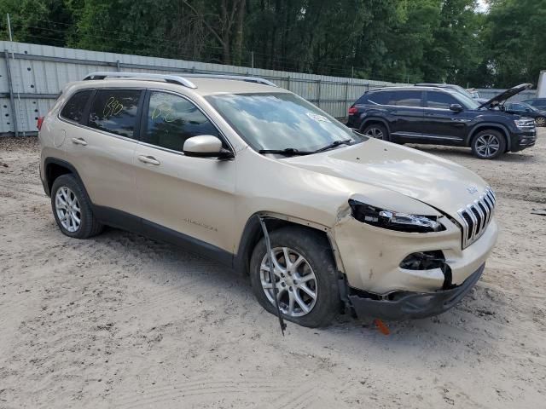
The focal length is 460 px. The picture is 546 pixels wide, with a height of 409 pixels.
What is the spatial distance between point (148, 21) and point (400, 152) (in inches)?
887

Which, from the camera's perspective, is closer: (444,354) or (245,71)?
(444,354)

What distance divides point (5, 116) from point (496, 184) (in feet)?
36.9

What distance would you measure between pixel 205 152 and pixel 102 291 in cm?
156

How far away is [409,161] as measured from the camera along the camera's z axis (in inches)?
152

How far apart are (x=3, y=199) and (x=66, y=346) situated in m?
4.46

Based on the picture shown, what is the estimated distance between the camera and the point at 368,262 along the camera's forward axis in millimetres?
2943

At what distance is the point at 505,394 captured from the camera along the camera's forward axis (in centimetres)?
273

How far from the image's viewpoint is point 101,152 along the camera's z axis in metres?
4.50

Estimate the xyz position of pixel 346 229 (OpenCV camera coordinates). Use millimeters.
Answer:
(472, 161, 2973)

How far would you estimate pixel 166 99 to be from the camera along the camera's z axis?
4129 millimetres

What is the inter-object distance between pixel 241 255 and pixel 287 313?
0.57m

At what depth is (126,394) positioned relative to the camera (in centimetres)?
271

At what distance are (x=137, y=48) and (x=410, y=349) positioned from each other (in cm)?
2469

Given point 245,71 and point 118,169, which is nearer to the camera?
point 118,169

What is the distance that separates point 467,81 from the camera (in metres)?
49.6

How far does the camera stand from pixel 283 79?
19438 millimetres

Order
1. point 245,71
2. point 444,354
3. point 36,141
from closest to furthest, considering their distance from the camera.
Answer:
point 444,354, point 36,141, point 245,71

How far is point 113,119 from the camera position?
4.52 metres

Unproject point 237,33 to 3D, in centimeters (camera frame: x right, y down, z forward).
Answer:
(-193, -932, 2531)

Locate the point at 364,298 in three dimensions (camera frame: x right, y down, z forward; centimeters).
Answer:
(59, 61, 301)

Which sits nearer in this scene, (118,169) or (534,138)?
(118,169)

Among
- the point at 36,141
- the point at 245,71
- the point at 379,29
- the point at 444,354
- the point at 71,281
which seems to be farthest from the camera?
the point at 379,29
